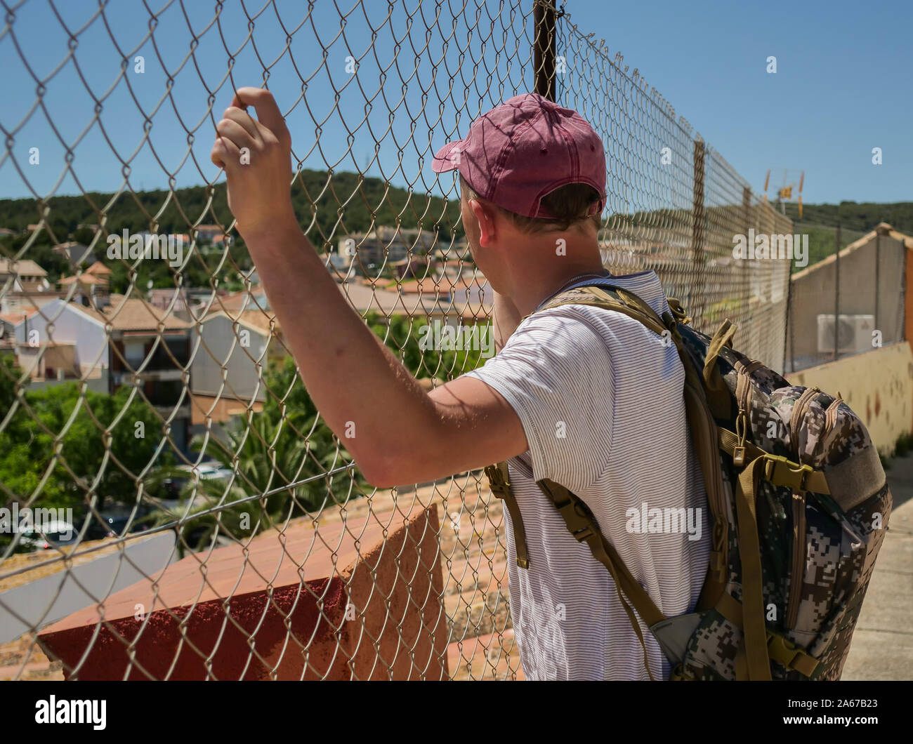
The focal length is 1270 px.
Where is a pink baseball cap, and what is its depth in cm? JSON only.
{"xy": [528, 155], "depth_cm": 164.7}
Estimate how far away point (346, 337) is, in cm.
137.4
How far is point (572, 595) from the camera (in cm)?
170.8
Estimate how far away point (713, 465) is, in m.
1.644
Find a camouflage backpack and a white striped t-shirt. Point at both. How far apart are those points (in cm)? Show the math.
Camouflage backpack: at (757, 512), depth ≈ 165.0 cm
White striped t-shirt: at (616, 474), depth ≈ 157.5 cm
Offset in the image plane ≈ 20.1 cm
Depth offset = 165.0 - 157.5 = 7.5 cm
Total distance = √(offset in the image plane² + depth offset²) = √(20.1² + 7.5²) = 21.5 cm
